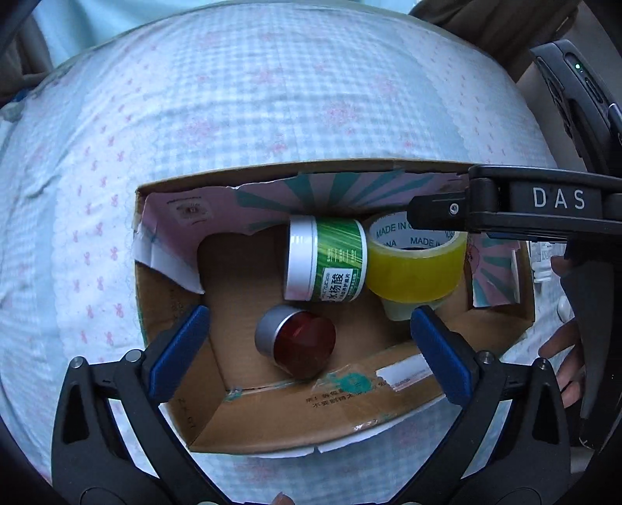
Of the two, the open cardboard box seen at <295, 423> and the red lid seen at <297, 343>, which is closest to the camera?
The open cardboard box.

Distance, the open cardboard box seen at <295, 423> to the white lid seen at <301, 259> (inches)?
4.7 inches.

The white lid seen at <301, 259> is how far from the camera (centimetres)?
16.5 centimetres.

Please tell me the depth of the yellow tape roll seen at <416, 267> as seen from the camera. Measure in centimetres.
16.2 centimetres.

